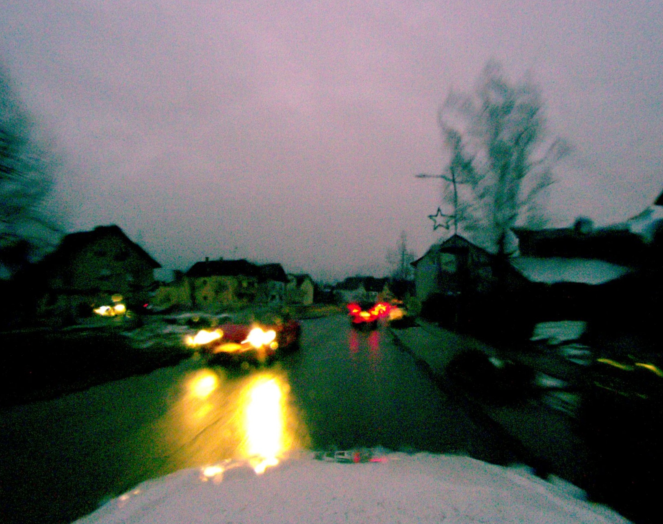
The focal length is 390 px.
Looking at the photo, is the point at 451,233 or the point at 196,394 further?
the point at 451,233

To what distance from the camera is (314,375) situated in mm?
7883

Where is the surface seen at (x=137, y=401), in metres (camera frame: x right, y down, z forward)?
(-3.07, 2.18, 6.14)

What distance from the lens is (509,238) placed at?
7441 millimetres

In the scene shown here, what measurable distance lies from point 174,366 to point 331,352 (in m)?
4.47

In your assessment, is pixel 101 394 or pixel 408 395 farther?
pixel 101 394

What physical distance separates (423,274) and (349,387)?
48.9 m

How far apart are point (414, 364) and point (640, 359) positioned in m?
7.15

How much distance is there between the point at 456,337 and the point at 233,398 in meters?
11.4

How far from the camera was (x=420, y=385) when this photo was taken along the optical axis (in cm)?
703

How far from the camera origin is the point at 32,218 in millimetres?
10273

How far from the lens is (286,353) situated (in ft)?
36.3

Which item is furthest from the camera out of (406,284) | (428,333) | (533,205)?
(406,284)

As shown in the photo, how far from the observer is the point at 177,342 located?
43.9 feet

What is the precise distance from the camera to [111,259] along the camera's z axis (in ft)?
170

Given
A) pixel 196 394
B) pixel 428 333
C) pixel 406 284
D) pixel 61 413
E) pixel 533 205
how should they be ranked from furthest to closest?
pixel 406 284 → pixel 428 333 → pixel 533 205 → pixel 196 394 → pixel 61 413

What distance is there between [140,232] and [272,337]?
31.6 feet

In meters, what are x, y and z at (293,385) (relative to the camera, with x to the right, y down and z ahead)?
(-0.68, 2.24, 7.08)

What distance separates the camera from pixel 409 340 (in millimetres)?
15407

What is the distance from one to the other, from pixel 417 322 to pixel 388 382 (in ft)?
58.8

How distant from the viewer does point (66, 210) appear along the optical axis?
11063mm

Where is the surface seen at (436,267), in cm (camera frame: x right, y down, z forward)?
(1437, 86, 5366)

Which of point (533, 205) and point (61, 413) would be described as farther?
point (533, 205)
